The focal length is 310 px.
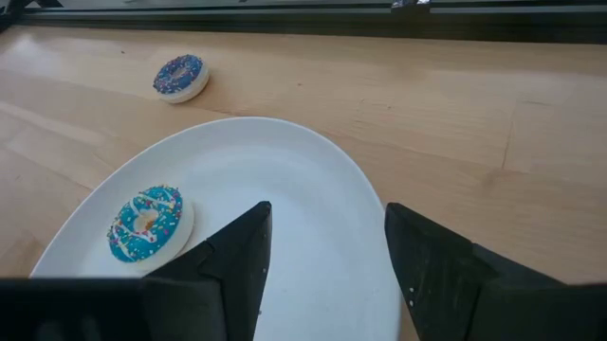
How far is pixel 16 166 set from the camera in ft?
0.94

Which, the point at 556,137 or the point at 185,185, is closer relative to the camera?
the point at 556,137

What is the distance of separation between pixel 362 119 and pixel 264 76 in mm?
101

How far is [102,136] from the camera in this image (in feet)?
0.89

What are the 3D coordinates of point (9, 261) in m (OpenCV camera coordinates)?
(-0.207, 0.065, 0.215)

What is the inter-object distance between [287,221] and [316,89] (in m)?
0.11

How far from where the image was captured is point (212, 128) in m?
0.20

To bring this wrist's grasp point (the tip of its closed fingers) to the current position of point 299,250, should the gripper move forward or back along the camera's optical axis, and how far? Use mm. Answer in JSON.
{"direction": "forward", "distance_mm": 42}

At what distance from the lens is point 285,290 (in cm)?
14.1

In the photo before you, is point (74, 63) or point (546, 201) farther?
point (74, 63)

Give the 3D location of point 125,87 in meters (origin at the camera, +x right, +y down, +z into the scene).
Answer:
(-0.181, -0.084, 0.309)

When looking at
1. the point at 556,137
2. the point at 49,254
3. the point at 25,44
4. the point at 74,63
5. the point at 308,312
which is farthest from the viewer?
the point at 25,44

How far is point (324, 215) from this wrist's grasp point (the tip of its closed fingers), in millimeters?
45

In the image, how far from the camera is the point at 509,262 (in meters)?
0.07

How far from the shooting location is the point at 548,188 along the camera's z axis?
141mm

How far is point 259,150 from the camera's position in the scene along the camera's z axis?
0.19m

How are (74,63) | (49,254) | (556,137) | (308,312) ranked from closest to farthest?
(308,312) < (556,137) < (49,254) < (74,63)

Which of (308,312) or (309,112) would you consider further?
(309,112)

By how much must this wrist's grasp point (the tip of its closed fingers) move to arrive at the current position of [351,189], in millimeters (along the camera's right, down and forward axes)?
(13, -9, 39)

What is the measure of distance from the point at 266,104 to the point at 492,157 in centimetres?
15.3

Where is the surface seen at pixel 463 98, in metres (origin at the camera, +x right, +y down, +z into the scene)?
(0.096, -0.043, 0.184)

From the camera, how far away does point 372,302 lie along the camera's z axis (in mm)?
119

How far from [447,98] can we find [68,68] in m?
0.43

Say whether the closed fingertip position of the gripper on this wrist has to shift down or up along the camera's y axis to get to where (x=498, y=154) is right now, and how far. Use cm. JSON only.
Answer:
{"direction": "up", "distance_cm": 2.7}

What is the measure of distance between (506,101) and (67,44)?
0.53m

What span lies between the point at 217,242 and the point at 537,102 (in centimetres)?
18.6

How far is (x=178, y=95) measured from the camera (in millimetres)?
255
